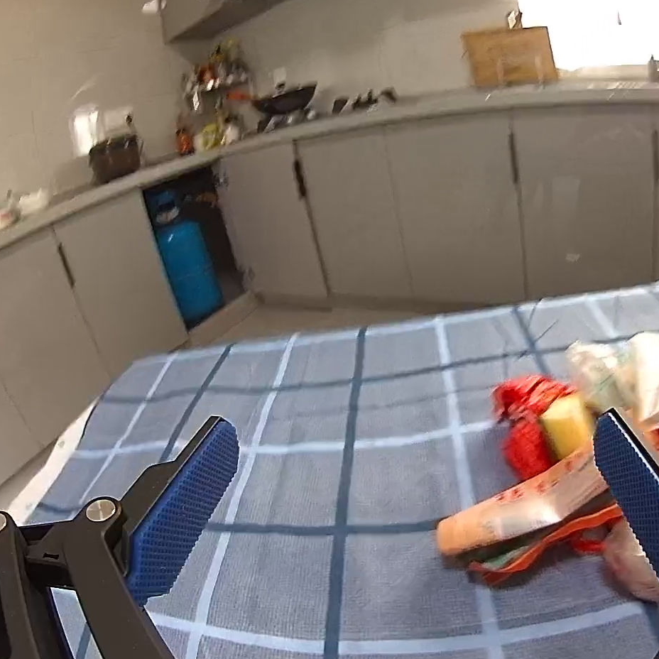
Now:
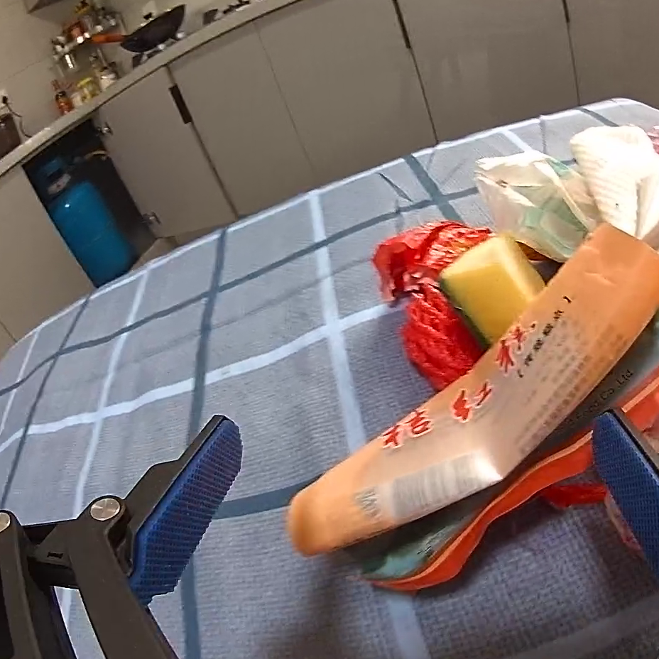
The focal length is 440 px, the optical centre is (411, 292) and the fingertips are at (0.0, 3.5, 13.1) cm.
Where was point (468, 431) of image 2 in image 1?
[543, 499]
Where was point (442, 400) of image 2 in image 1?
[530, 483]
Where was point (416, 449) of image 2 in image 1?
[514, 505]
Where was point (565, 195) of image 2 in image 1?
[619, 377]
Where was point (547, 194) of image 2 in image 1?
[608, 375]
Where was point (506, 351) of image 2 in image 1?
[569, 463]
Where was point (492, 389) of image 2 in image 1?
[559, 481]
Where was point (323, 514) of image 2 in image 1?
[461, 530]
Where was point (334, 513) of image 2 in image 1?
[468, 530]
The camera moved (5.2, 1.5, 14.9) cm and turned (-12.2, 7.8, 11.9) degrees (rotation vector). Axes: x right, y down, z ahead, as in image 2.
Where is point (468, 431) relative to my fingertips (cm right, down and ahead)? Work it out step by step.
Match in image 1: (543, 499)
Lens distortion: too large to triangulate
Depth: about 13.8 cm
Right of the camera: about 1.9 cm
Down from the camera: about 4.5 cm
From the fingertips = (right, down, depth) - fingertips = (1.9, 4.5, 13.8) - (0.0, 3.5, 13.1) = (1.9, 1.0, 0.7) cm
Would the fingertips close on that exact spot? maybe
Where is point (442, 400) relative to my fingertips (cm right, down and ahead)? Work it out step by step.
Match in image 1: (530, 483)
Lens distortion: too large to triangulate
Depth: about 15.9 cm
Right of the camera = (x - centre x) * depth / focal length = (442 - 411) * 15.9 / 440 = 1.1 cm
Down from the camera = (y - centre y) * depth / focal length = (400 - 292) * 15.9 / 440 = 3.9 cm
From the fingertips = (right, down, depth) - fingertips = (1.1, 3.9, 15.9) - (0.0, 3.5, 13.1) = (1.1, 0.4, 2.8) cm
Would the fingertips close on that exact spot? no
